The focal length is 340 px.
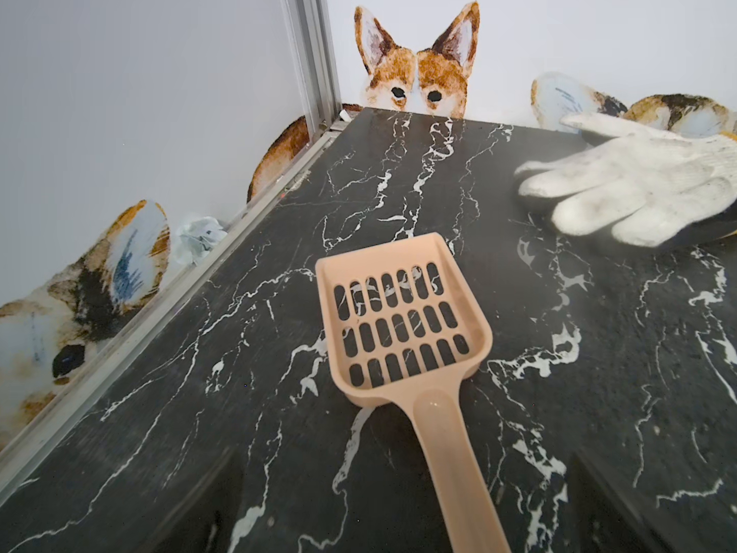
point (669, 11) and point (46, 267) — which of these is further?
point (669, 11)

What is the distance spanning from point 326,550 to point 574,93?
0.435m

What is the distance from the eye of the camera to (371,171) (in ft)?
1.125

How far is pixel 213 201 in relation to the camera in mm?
364

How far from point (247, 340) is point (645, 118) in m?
0.435

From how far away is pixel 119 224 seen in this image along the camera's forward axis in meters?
0.287

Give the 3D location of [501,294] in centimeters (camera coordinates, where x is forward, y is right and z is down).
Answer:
(22.2, 9.0, 1.1)

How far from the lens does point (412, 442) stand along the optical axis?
0.171m

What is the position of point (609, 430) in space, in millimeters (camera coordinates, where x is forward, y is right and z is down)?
(158, 120, 72)

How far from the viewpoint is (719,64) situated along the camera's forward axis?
284 mm

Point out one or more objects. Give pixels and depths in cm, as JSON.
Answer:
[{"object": "peach slotted scoop", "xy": [398, 318], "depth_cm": 21.7}]

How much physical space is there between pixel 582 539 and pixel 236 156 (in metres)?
0.398

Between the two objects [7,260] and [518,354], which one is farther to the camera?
[7,260]

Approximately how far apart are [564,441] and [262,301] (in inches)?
7.86

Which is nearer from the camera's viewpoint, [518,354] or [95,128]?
[518,354]

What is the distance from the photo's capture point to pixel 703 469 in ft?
0.462

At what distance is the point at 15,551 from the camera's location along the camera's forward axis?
16.9cm

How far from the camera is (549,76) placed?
0.353 metres
